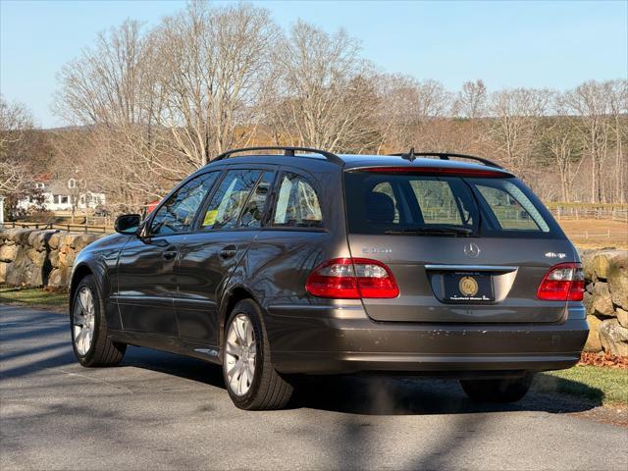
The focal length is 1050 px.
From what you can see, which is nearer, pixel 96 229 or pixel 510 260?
pixel 510 260

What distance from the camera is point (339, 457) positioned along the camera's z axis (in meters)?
5.55

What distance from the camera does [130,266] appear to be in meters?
8.55

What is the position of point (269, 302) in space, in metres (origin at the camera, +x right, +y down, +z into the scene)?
(-0.28, 0.42, 6.55)

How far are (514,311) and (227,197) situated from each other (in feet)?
7.80

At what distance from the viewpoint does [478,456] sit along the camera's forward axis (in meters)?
5.58

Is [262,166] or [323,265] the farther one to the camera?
[262,166]

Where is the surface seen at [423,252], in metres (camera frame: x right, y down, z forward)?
(0.64, 0.10, 6.17)

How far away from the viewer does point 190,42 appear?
54250 mm

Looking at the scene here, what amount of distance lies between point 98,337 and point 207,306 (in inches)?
78.2

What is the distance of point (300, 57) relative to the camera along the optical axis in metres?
59.9

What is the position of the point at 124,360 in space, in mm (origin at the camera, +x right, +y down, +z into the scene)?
(-1722, 1135, 9547)

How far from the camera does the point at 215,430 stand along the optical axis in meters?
6.31

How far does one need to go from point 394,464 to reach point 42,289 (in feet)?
47.9

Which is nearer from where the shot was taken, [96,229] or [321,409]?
[321,409]

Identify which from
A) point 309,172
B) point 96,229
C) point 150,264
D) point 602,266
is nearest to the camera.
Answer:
point 309,172

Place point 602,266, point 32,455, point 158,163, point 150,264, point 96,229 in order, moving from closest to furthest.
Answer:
point 32,455 < point 150,264 < point 602,266 < point 158,163 < point 96,229

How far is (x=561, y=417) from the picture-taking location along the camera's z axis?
6859mm

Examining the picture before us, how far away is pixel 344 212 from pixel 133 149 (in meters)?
50.4

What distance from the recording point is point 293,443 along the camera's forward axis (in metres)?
5.93

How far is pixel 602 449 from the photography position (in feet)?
19.2

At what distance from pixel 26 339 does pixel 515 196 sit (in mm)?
6420

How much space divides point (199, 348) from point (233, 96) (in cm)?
4817
